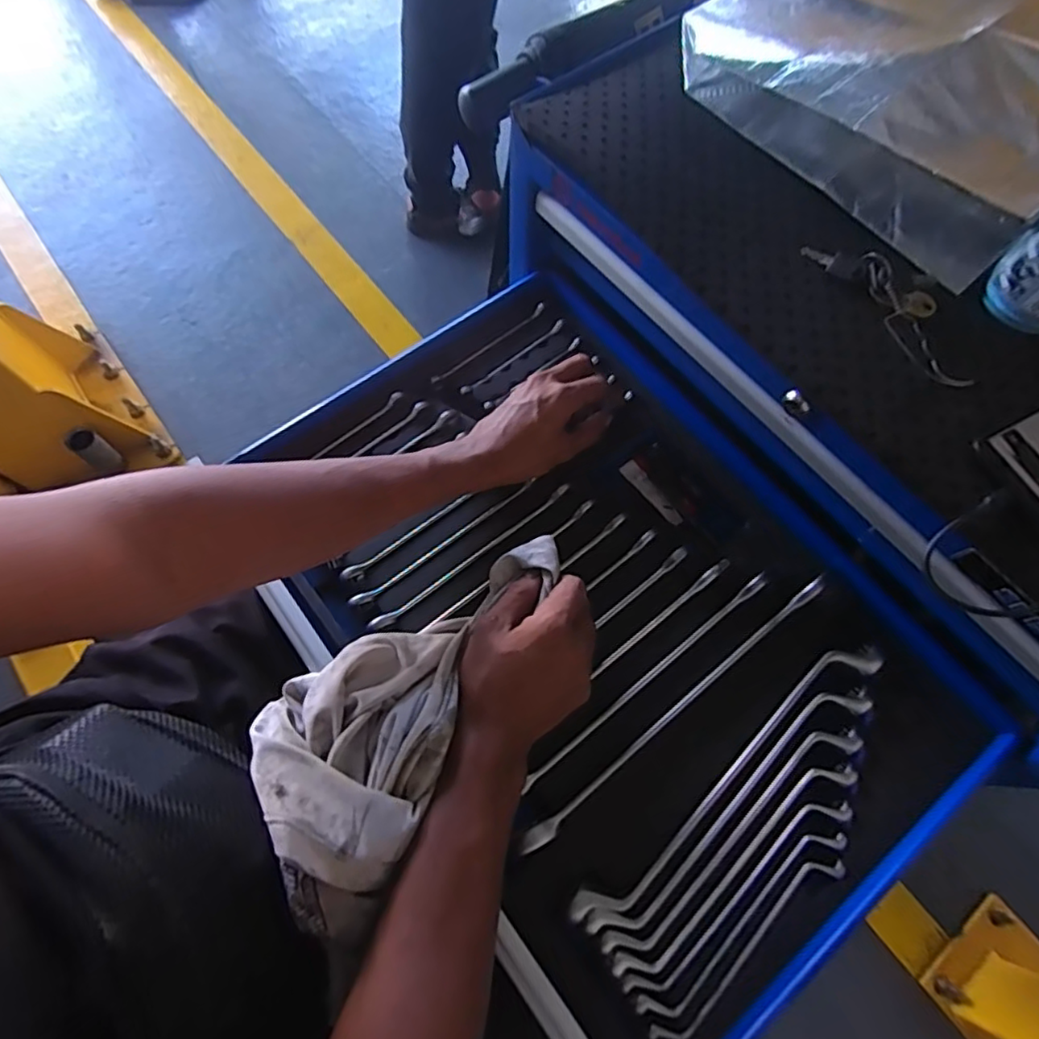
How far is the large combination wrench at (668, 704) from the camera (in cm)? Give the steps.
Edges: (515, 822), (826, 586)
Real size across the view ≈ 30.7 cm
Size in pixels = √((826 − 515)² + (822 − 586)²) = 390 px
Focal length ≈ 600 px
Distance from the camera = focal length × real size ÷ size in pixels = 600 × 30.7 ÷ 390 = 47.2 cm
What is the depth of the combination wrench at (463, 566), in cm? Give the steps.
Edges: (367, 630), (572, 492)
Real size across the view ≈ 21.6 cm
Size in pixels = √((572 − 367)² + (630 − 492)²) = 247 px
Distance from the camera = focal length × real size ÷ size in pixels = 600 × 21.6 ÷ 247 = 52.5 cm
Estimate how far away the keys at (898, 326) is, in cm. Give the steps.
Edges: (838, 252), (973, 386)
Real size across the view ≈ 13.8 cm
Size in pixels = √((973 − 838)² + (386 − 252)²) = 190 px
Distance from the camera = focal length × real size ÷ size in pixels = 600 × 13.8 ÷ 190 = 43.6 cm
